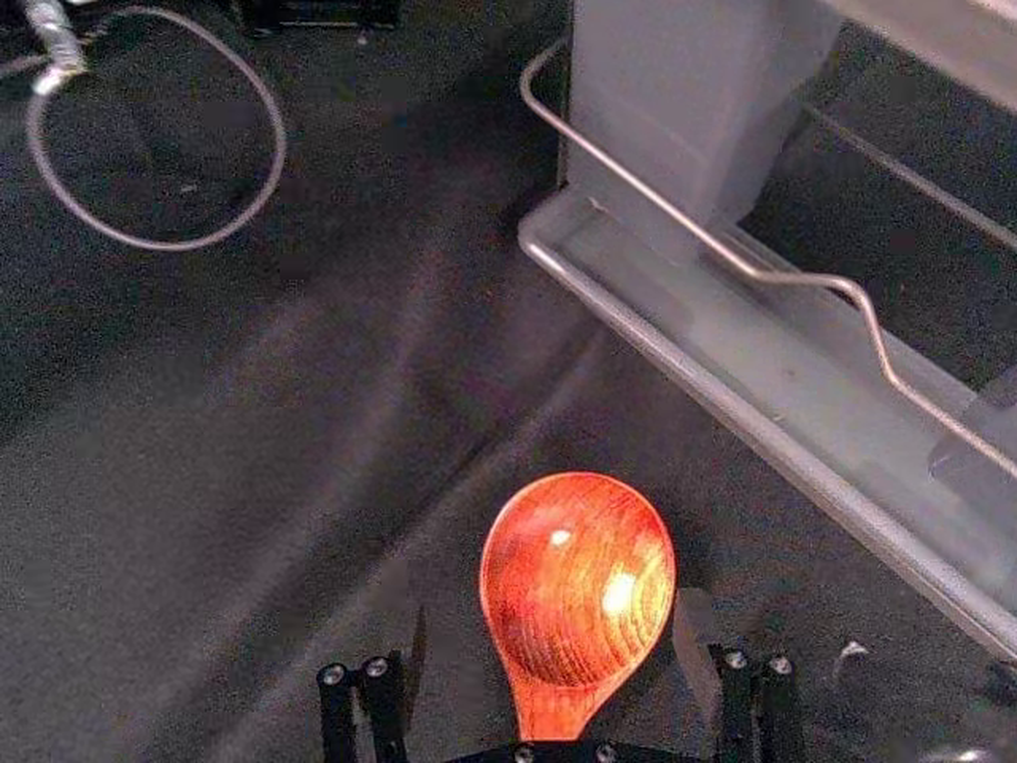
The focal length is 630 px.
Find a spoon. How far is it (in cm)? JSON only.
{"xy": [577, 565], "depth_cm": 19.7}
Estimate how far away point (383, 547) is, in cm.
22.3
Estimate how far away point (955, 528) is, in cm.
20.7
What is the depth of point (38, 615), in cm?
21.5
